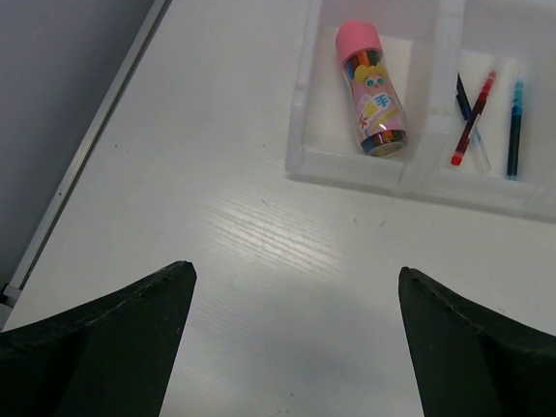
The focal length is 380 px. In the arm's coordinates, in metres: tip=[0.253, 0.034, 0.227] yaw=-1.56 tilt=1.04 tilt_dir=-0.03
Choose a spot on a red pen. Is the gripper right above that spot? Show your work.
Red pen: pixel (462, 145)
Going straight down, the gripper lands at: (288, 284)
Gap right in the image ≈ 0.163 m
Gap up in the image ≈ 0.132 m
Image right, in the arm's axes = (cos(yaw), sin(yaw)) = (cos(-1.56), sin(-1.56)) = (0.011, -1.000)
Image up, in the arm's axes = (-sin(yaw), cos(yaw)) = (1.000, 0.011)
Move = gap right × image right + gap up × image up = 0.163 × (0.011, -1.000) + 0.132 × (1.000, 0.011) = (0.134, -0.162) m
Target = tip + move = (0.253, 0.034) + (0.134, -0.162) = (0.387, -0.128) m
Length of the move = √(0.134² + (-0.162)²) = 0.210 m
Lined up (within 0.02 m)? 0.210 ≥ 0.02, so no
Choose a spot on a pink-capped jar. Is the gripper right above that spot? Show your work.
Pink-capped jar: pixel (379, 121)
Going straight down, the gripper lands at: (288, 284)
Gap right in the image ≈ 0.078 m
Gap up in the image ≈ 0.142 m
Image right, in the arm's axes = (cos(yaw), sin(yaw)) = (cos(-1.56), sin(-1.56)) = (0.011, -1.000)
Image up, in the arm's axes = (-sin(yaw), cos(yaw)) = (1.000, 0.011)
Move = gap right × image right + gap up × image up = 0.078 × (0.011, -1.000) + 0.142 × (1.000, 0.011) = (0.143, -0.076) m
Target = tip + move = (0.253, 0.034) + (0.143, -0.076) = (0.396, -0.042) m
Length of the move = √(0.143² + (-0.076)²) = 0.162 m
Lined up (within 0.02 m)? 0.162 ≥ 0.02, so no
